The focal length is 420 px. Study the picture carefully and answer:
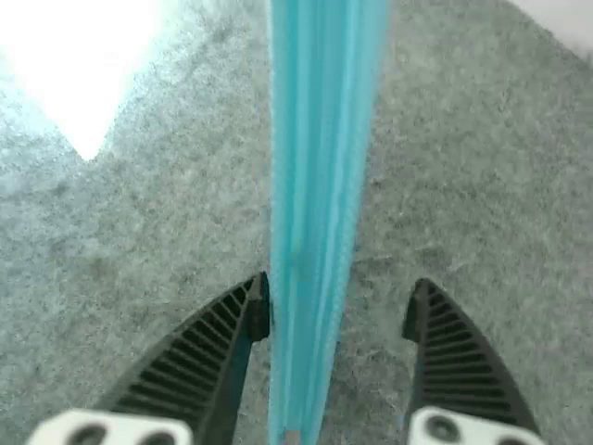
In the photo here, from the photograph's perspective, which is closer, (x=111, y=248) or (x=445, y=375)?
(x=445, y=375)

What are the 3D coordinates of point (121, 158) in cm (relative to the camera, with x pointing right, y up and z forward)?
(-12.4, 4.4, 28.4)

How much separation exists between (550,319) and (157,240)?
25.5 centimetres

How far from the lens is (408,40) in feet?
1.137

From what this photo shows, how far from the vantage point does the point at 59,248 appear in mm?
261

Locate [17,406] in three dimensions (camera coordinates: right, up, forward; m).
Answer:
(-0.158, -0.100, 0.228)

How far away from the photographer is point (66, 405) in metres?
0.229

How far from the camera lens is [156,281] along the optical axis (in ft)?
0.846

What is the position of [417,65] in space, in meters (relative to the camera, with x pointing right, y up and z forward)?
(0.091, 0.127, 0.338)

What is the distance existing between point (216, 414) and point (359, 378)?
7.01 inches

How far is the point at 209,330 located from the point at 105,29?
30.7cm

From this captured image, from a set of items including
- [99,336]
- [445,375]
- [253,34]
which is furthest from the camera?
[253,34]

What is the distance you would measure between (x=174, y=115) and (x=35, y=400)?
0.196 m

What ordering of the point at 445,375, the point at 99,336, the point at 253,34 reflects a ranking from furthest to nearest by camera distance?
the point at 253,34 → the point at 99,336 → the point at 445,375

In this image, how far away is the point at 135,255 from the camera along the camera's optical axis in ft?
0.863

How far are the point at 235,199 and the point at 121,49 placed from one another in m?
0.151

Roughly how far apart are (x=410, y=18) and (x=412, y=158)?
0.137 m

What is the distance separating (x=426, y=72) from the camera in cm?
33.6

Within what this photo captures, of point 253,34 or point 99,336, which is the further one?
point 253,34

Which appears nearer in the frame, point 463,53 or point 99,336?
point 99,336

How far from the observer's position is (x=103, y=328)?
0.247 metres

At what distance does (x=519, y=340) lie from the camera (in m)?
0.261

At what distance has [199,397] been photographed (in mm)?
83
